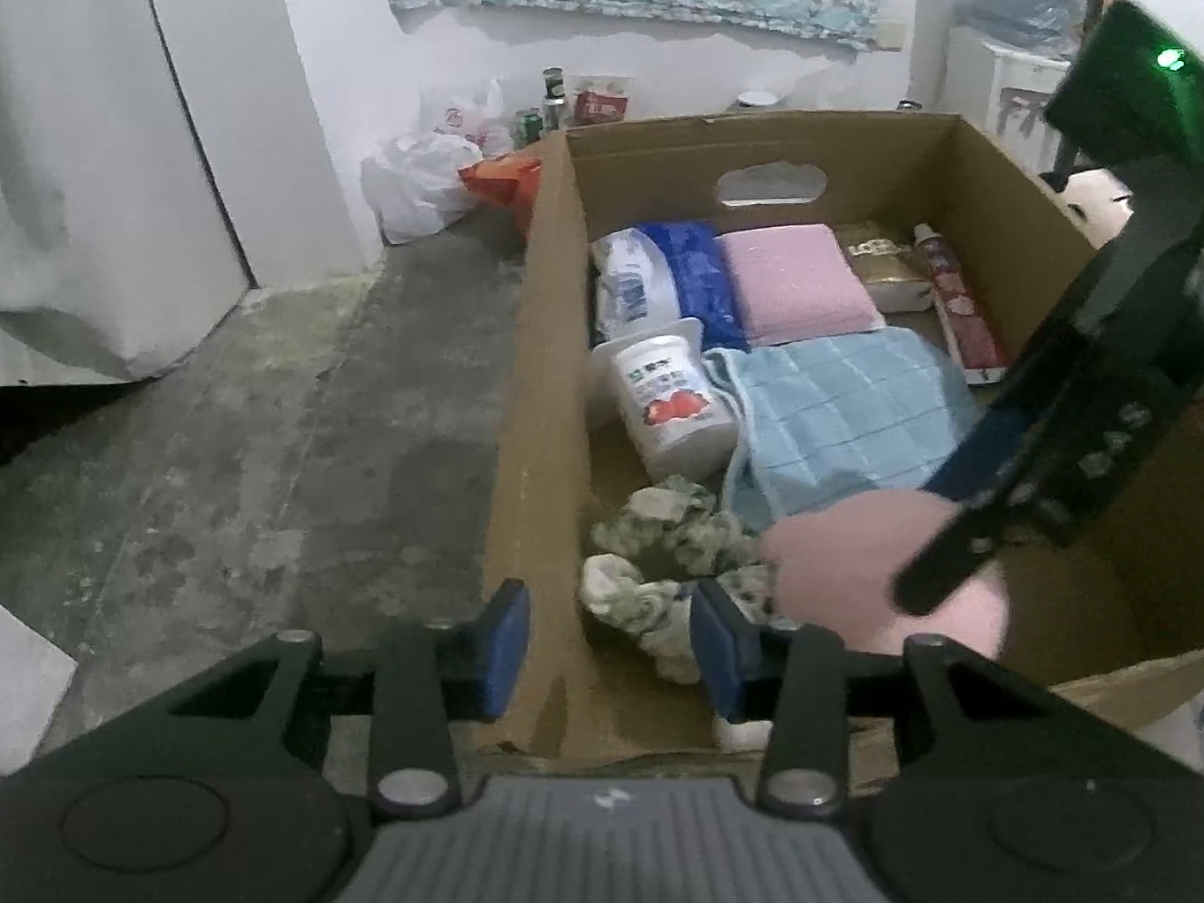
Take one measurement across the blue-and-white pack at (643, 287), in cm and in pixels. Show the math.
Actual span ≈ 7.8 cm
Edge pixels: (596, 290), (731, 284)
Apparent span = √((731 - 596)² + (290 - 284)²) = 135 px
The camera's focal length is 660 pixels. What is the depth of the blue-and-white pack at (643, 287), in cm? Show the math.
Depth = focal length × actual span / apparent span = 660 × 7.8 / 135 = 38.1 cm
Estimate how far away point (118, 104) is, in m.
0.822
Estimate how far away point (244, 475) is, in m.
0.927
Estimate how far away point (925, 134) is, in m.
0.384
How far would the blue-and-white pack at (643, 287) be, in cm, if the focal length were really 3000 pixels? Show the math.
Depth = focal length × actual span / apparent span = 3000 × 7.8 / 135 = 173.3 cm
